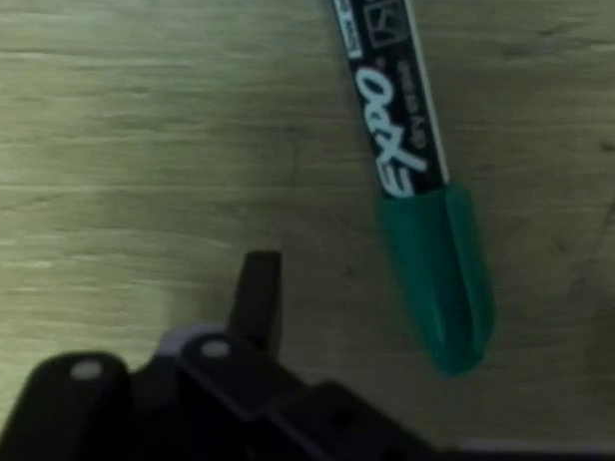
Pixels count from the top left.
[INFO] the green cap @ (427, 220) span across: 0.9 inches
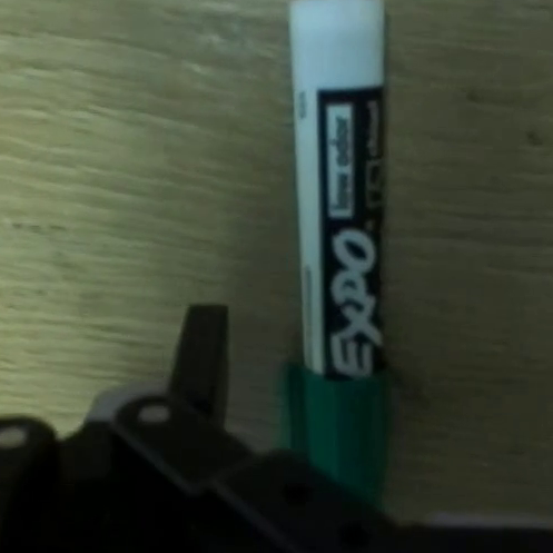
[INFO] the label @ (352, 107) span across: 0.5 inches
